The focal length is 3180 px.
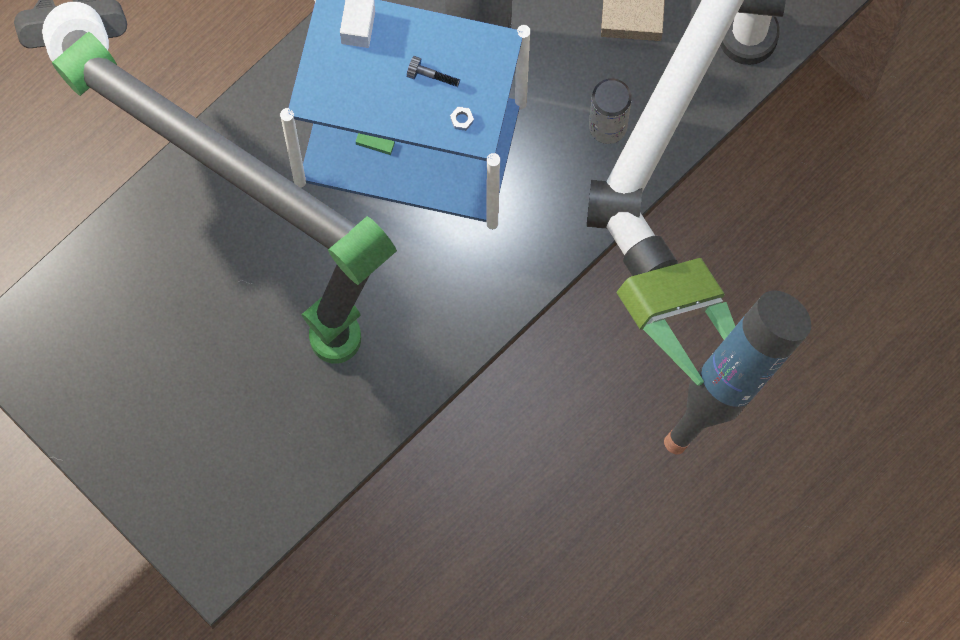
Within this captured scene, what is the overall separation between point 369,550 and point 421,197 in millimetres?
758

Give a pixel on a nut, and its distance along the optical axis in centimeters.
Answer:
(463, 112), 404.1 centimeters

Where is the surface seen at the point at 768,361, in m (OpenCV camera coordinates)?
(0.360, 0.052, 3.975)

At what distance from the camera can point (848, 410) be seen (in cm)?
492.2

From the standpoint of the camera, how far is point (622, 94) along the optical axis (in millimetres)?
4234

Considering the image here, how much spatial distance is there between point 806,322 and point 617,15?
61.4 cm

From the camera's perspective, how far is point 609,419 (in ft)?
16.137

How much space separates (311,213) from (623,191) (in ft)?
2.189

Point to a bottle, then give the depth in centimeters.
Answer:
(742, 365), 399.2 centimeters

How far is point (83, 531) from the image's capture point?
4.877 metres

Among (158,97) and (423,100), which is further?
(423,100)

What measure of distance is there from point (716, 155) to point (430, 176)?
81.9 centimetres

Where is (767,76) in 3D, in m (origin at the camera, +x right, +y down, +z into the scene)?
(0.396, -0.335, 4.381)

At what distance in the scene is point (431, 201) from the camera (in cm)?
432.4

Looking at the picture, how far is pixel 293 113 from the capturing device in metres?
4.049

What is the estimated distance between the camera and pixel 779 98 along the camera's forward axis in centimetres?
504.2

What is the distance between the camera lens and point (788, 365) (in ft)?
16.205

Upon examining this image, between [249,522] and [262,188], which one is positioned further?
[249,522]
